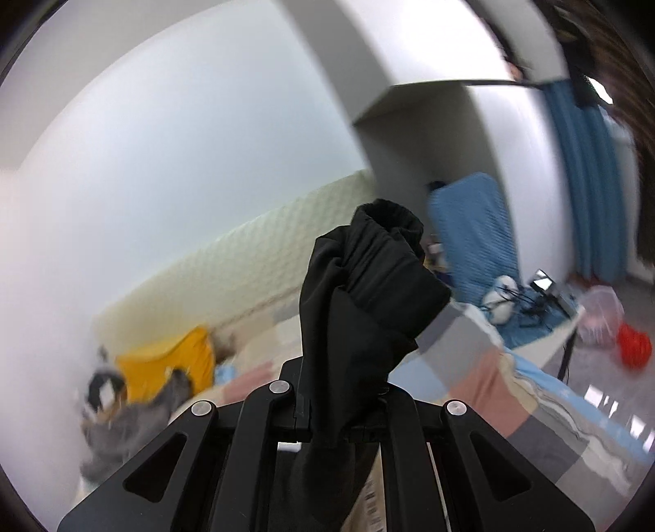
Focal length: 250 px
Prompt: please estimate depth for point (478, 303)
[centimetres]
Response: Looks like 79.9 centimeters.

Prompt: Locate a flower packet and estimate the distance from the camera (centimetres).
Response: I can't tell, because I don't see any flower packet.

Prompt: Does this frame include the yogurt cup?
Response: No

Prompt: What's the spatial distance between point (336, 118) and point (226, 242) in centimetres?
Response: Around 78.6 centimeters, point to point.

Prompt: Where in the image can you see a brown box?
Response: There isn't a brown box in this view.

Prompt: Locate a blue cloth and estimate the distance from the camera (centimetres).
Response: (471, 246), 76.7 centimeters

